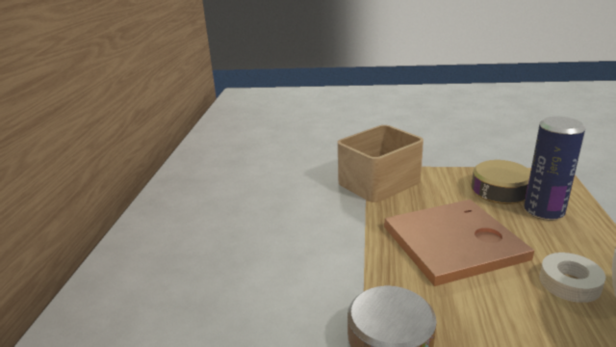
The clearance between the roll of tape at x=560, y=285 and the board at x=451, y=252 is 0.7 inches.
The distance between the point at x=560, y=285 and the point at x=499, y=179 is 8.1 inches.
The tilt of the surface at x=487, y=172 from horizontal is 1 deg.
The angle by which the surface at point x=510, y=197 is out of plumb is 0 deg.
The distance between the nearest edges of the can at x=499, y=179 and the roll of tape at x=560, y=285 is 5.4 inches.
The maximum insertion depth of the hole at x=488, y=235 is 0.2 inches.
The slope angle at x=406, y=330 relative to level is 0 deg.
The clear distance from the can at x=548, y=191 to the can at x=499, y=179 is 0.2 inches.
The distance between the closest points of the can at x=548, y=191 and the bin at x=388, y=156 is 6.1 inches.
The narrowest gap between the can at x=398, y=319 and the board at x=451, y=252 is 2.1 inches.
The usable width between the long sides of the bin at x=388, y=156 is 3.3 inches.
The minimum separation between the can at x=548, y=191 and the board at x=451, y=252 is 2.5 inches.
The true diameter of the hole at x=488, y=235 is 1.3 inches.
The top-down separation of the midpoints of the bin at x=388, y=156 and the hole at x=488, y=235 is 8.4 inches.
